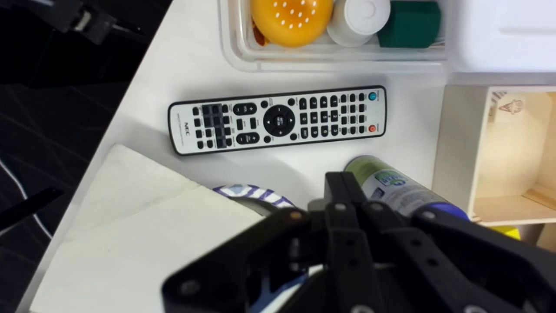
**Question:** Does the grey remote control stretch wider than 8 centimetres?
**Answer:** no

**Question:** Give me a length estimate for the grey remote control. Use centimeters. Roughly is fine. Use a full sentence.
**Answer:** At full length, the grey remote control measures close to 21 centimetres.

